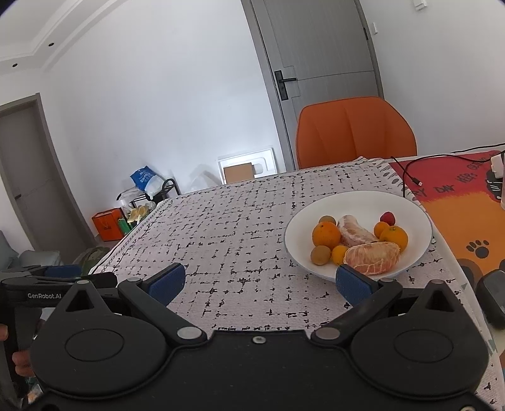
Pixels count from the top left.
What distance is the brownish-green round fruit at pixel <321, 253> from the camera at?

approx. 0.290 m

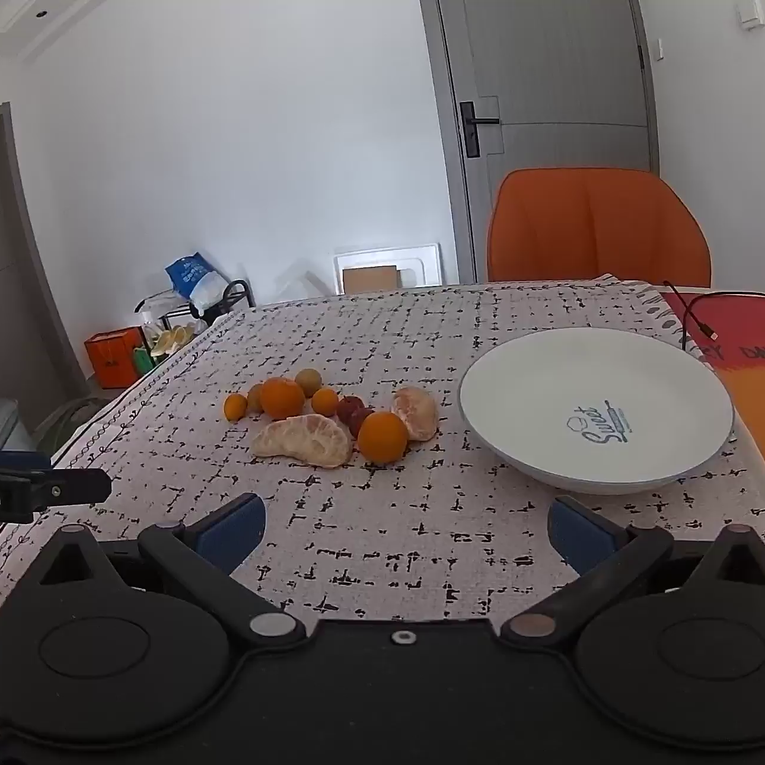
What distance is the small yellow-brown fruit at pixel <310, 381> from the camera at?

approx. 0.417 m

